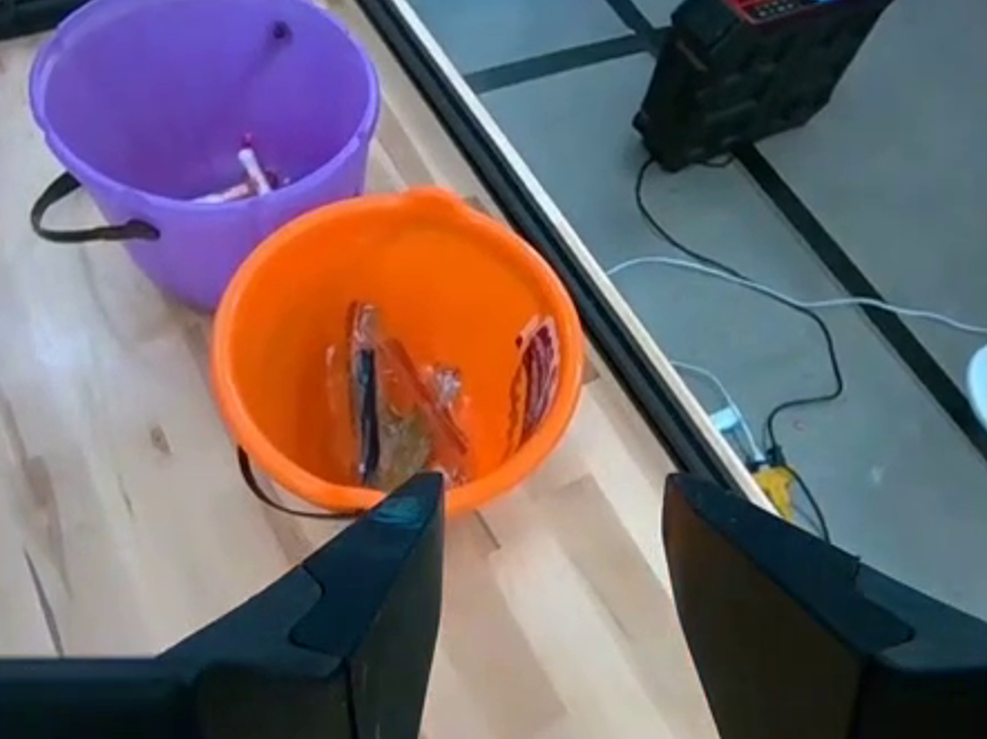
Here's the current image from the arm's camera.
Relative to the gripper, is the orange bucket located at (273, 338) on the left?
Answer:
yep
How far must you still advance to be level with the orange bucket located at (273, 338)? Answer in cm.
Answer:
roughly 25.2 centimetres
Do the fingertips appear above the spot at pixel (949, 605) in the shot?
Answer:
yep
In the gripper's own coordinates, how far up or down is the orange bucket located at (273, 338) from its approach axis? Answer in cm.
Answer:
4.8 centimetres down
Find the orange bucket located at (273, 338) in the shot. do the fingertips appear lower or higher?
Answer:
lower
